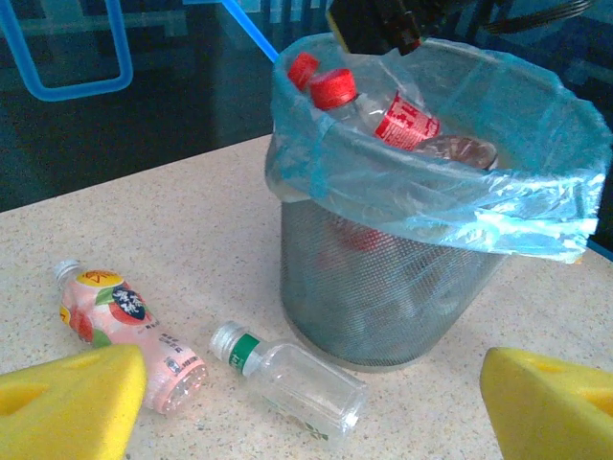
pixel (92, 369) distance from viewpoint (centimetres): 7.6
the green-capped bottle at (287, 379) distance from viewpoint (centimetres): 34.6
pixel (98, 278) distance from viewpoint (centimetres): 38.5
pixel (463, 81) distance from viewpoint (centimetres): 37.9
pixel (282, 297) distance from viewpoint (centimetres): 45.4
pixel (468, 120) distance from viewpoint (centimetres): 38.0
